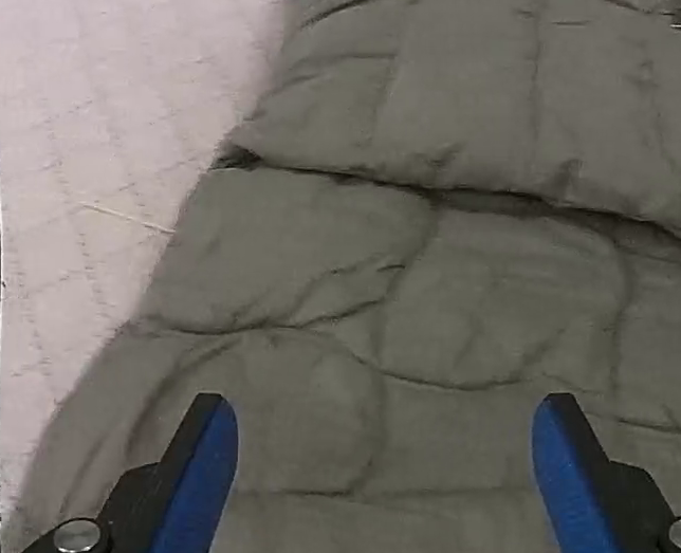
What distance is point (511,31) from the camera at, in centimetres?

About 31.9 cm from the camera.

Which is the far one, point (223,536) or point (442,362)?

Probably point (442,362).

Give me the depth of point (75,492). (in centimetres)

Approximately 20.7 cm.

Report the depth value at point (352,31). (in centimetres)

That's 30.9 cm.

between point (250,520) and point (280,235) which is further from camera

Point (280,235), it's more distant.

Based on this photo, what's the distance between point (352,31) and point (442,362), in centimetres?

Approximately 17.1 cm.

